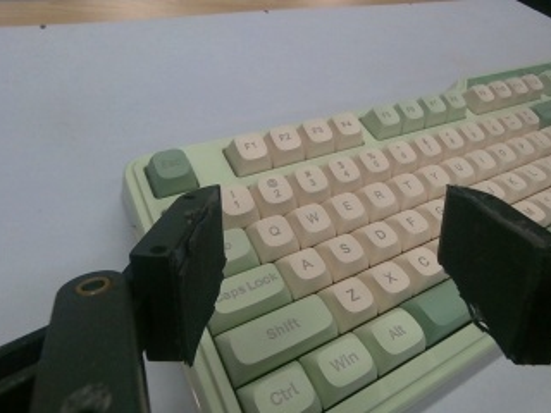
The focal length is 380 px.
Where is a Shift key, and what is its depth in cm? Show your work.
Location: (267, 341)
Endpoints: (224, 363), (327, 311)
Span in the image = √((327 − 224)² + (363 − 311)²) = 115 px
True span ≈ 3.9 cm
Distance = focal length × true span / span in the image = 380 × 3.9 / 115 = 12.9 cm
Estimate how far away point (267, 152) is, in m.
0.177
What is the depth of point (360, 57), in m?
0.342
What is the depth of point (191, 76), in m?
0.278
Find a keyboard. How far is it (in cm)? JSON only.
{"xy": [341, 334], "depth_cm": 13.7}
